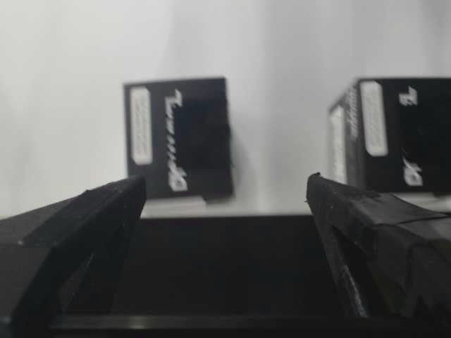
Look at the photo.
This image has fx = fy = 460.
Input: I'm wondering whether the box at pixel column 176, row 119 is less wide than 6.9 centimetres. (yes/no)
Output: yes
